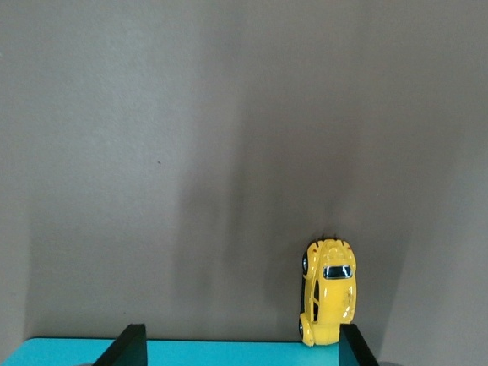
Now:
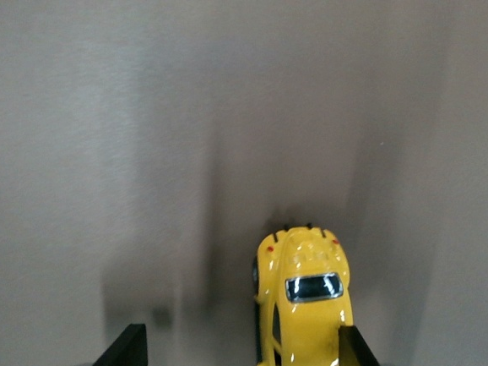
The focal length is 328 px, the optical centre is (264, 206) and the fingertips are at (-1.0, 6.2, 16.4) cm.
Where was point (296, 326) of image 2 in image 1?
[327, 291]
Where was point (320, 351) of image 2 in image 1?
[339, 304]
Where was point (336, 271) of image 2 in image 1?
[349, 264]
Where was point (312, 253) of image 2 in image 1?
[337, 254]
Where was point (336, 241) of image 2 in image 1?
[349, 248]
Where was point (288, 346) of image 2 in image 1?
[322, 301]
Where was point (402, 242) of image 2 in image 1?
[385, 249]
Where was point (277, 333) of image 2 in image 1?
[316, 294]
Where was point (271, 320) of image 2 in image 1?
[313, 288]
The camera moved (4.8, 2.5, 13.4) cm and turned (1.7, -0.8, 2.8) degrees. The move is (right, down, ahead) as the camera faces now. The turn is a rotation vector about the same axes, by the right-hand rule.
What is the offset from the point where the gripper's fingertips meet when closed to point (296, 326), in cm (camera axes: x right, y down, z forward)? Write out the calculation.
Match in image 1: (327, 291)
Lens distortion: small
Corrected for the turn = (327, 291) rotated by (-1.7, 0.8, -2.8) degrees = (337, 298)
Parallax in x = 337 - 296 = 41 px
Pixels from centre = 337 - 264 = 73 px
Depth = (focal length × move right - pixels from centre × move ahead) / parallax = (328 × 4.8 - 73 × 13.4) / 41 = (1574.4 - 978.2) / 41 = 596.2 / 41 = 14.5 cm
Right of the camera = (x - centre x) × depth / focal length = (296 - 264) × 14.5 / 328 = 1.4 cm
Down from the camera = (y - centre y) × depth / focal length = (326 - 206) × 14.5 / 328 = 5.3 cm
From the fingertips = (right, down, depth) - fingertips = (1.4, 5.3, 14.5) - (-1.0, 6.2, 16.4) = (2.4, -0.9, -1.9) cm
Between the fingers? maybe
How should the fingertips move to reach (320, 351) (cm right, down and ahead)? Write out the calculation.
Match in image 1: (339, 304)
Lens distortion: small
Corrected for the turn = (339, 304) rotated by (-1.7, 0.8, -2.8) degrees = (350, 311)
Parallax in y = 311 - 351 = -40 px
Pixels from centre = 311 - 206 = 105 px
Depth = (focal length × move down - pixels from centre × move ahead) / parallax = (328 × 2.5 - 105 × 13.4) / (-40) = (820 - 1407) / (-40) = -587 / (-40) = 14.7 cm
Right of the camera = (x - centre x) × depth / focal length = (320 - 264) × 14.7 / 328 = 2.5 cm
Down from the camera = (y - centre y) × depth / focal length = (351 - 206) × 14.7 / 328 = 6.5 cm
From the fingertips = (right, down, depth) - fingertips = (2.5, 6.5, 14.7) - (-1.0, 6.2, 16.4) = (3.5, 0.3, -1.7) cm
Between the fingers? maybe
